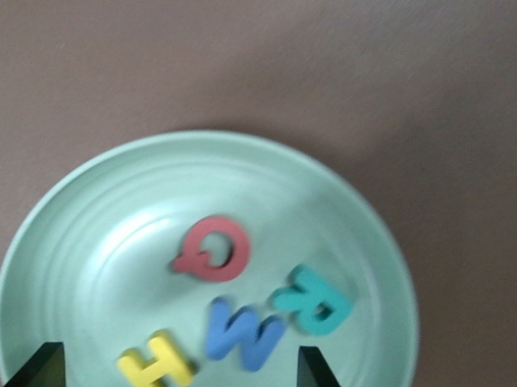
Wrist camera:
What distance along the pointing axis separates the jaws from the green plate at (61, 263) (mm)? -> About 40mm
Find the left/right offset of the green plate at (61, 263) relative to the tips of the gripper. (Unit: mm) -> 64mm to the left
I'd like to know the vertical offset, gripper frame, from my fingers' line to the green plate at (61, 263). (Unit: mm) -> 35mm up
